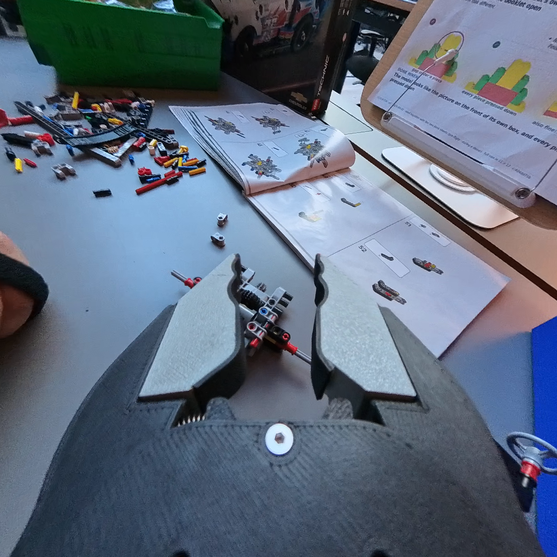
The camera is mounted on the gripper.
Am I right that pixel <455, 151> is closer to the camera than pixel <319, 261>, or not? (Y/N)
N

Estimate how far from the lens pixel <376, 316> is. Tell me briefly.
The camera is 89 millimeters from pixel <376, 316>.

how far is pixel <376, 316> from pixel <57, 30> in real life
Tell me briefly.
Somewhere around 579 millimeters.

